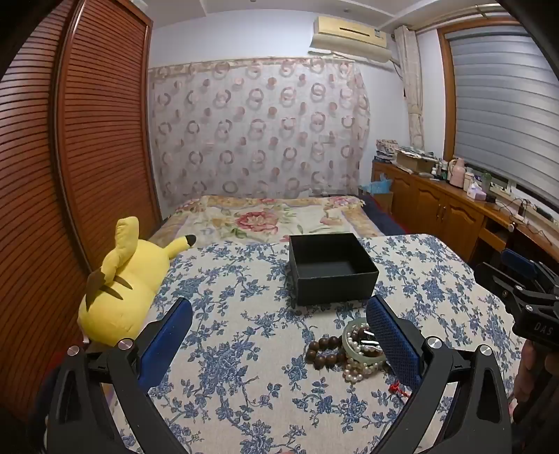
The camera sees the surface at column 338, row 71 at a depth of 1.69 m.
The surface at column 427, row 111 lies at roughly 1.55 m from the camera.
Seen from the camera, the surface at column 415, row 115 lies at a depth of 1.64 m.
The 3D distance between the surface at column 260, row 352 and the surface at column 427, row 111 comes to 2.50 m.
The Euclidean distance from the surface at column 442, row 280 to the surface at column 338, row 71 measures 2.28 m.
